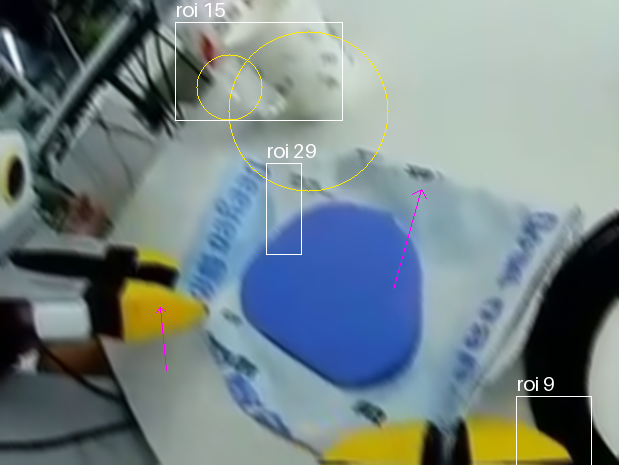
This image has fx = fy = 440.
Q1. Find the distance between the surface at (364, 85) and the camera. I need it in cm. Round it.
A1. 29

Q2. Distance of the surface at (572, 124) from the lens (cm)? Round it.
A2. 16

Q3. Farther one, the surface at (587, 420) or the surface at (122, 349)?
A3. surface at (122, 349)

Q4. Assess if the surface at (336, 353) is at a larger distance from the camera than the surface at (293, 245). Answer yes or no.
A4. No

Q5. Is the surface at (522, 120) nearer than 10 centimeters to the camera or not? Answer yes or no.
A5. No

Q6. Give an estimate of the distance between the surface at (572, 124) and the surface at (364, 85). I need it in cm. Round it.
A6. 16

